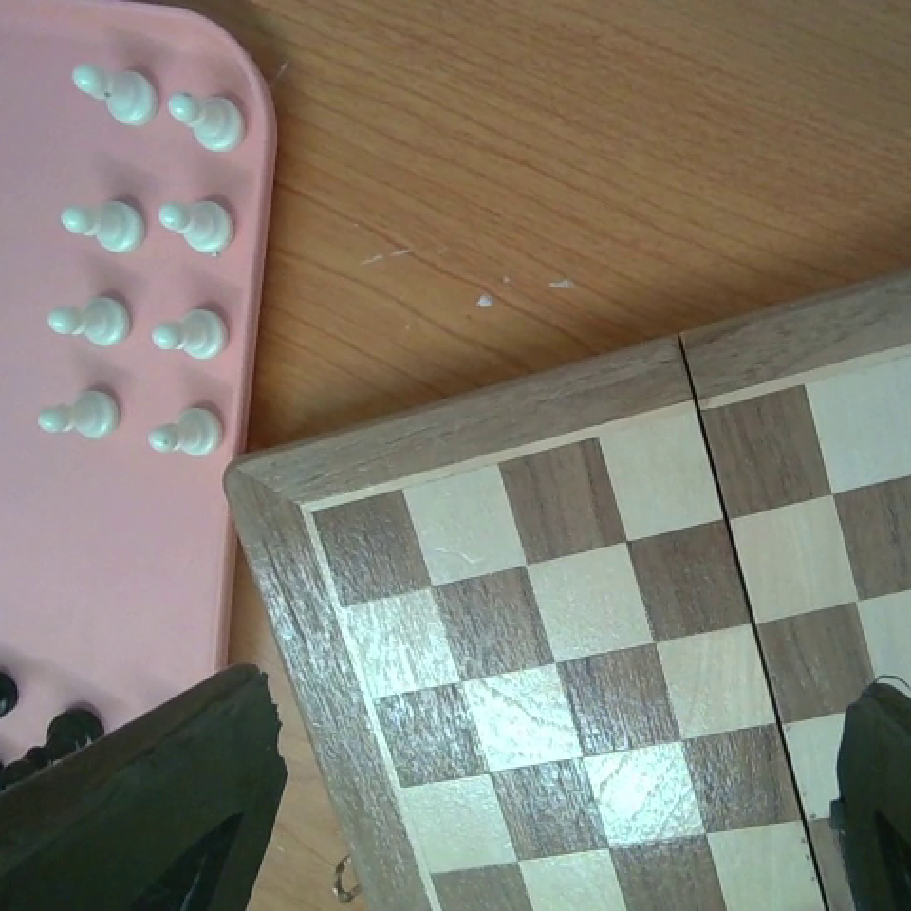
<question>Lateral shift needed to align the end effector with the white pawn @ 128,93? (Unit: centimetres) Positive means right.</question>
<answer>-13.7</answer>
<question>Okay so which is closer to the fingers, the pink tray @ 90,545 or the board @ 524,579?</question>
<answer>board</answer>
<question>Is the white pawn @ 128,93 beyond where the jaws end up after a 13 cm advance along their pointing direction? (Y/N)</question>
<answer>Y</answer>
